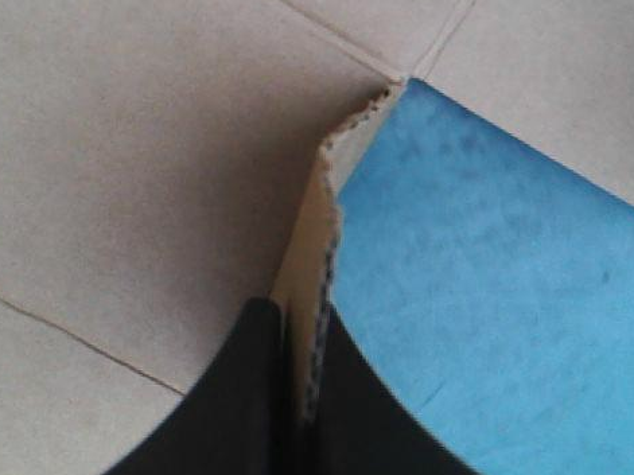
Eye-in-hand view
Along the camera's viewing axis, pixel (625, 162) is 180mm out.
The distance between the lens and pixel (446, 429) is 196mm.
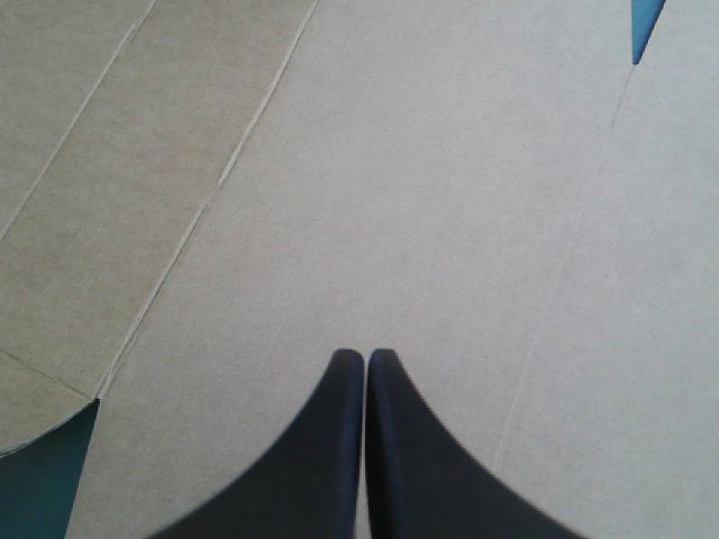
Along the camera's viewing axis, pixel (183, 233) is 296mm out.
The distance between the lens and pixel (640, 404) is 262mm.
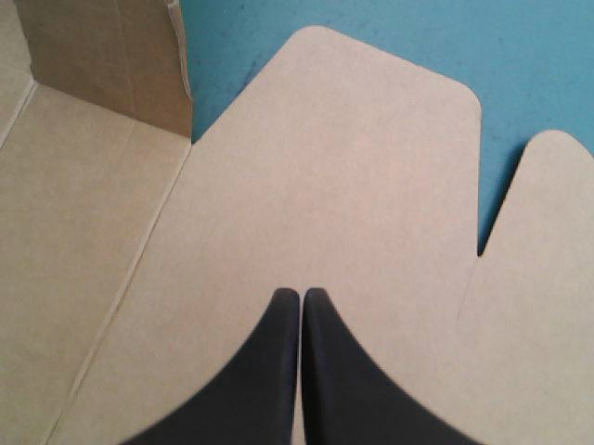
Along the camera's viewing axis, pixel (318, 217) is 275mm out.
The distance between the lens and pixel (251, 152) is 278mm.
